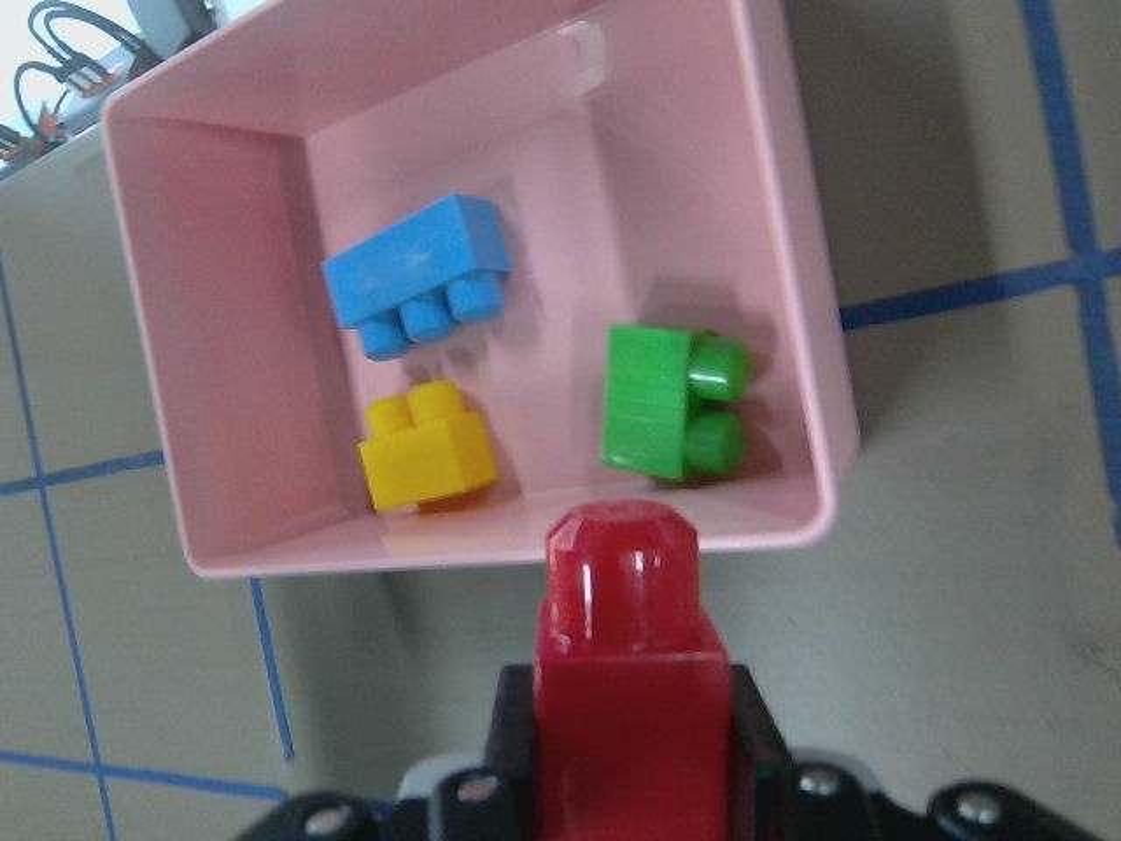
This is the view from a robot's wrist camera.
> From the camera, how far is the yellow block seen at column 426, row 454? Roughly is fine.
Maybe 40 cm.
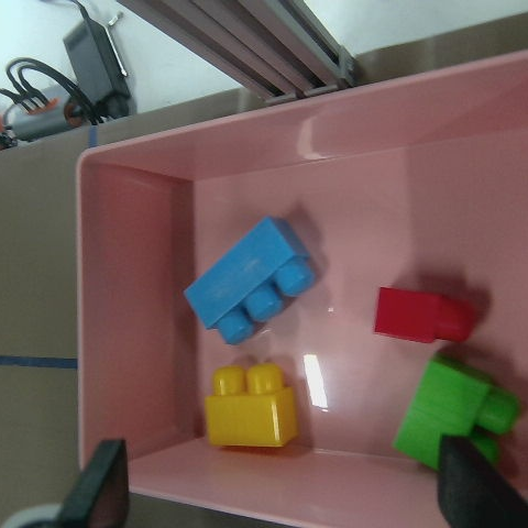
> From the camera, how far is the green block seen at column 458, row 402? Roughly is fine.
Maybe 31 cm.
